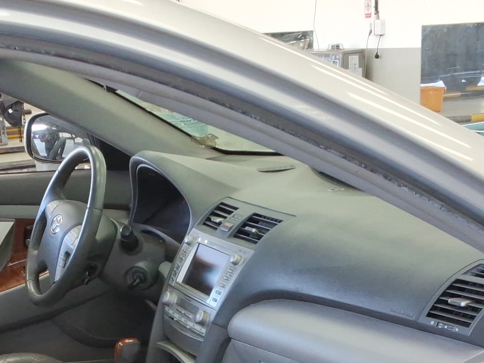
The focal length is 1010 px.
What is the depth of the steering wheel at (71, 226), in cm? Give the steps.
Edges: (97, 147), (40, 306)
Real size ≈ 38.4 cm
Apparent size = √((97 - 40)² + (306 - 147)²) = 169 px
Distance = focal length · real size / apparent size = 1010 · 38.4 / 169 = 229.5 cm
